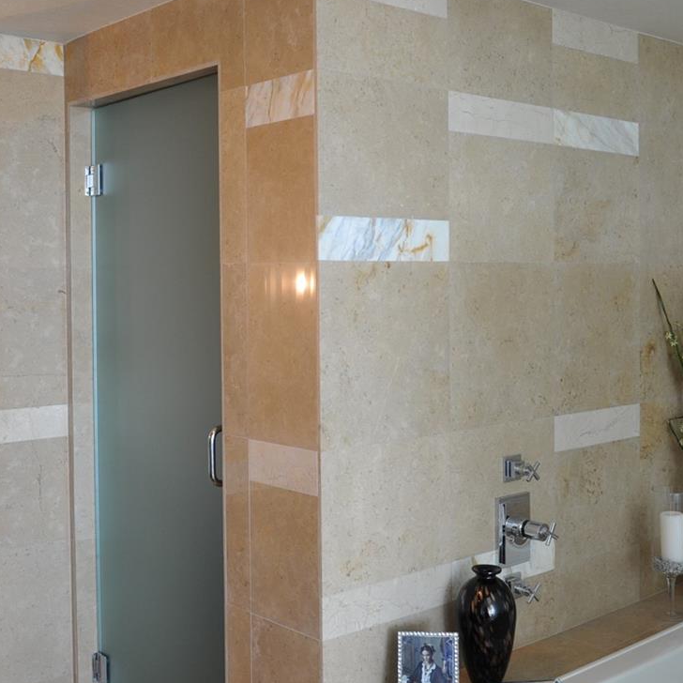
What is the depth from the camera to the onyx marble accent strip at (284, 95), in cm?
250.2
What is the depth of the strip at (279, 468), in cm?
247.3
